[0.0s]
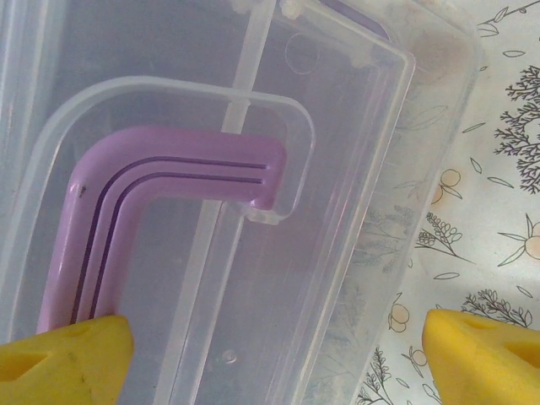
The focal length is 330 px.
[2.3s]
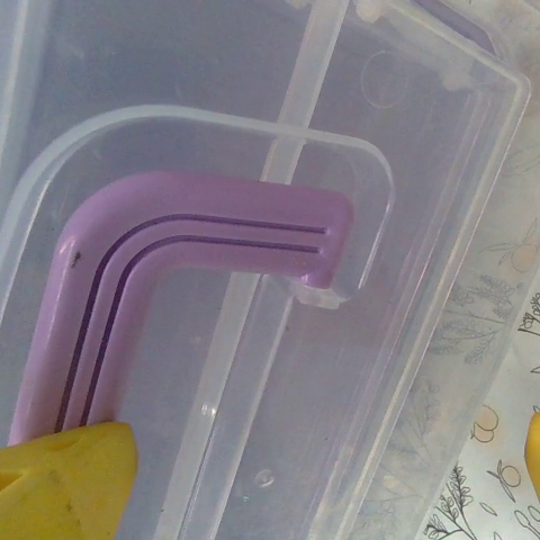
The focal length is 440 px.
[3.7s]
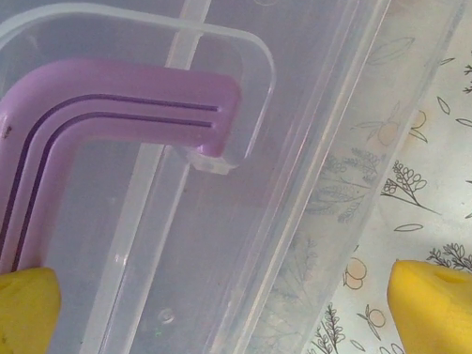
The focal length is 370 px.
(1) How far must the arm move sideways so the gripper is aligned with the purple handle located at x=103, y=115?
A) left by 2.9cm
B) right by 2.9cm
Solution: A) left by 2.9cm
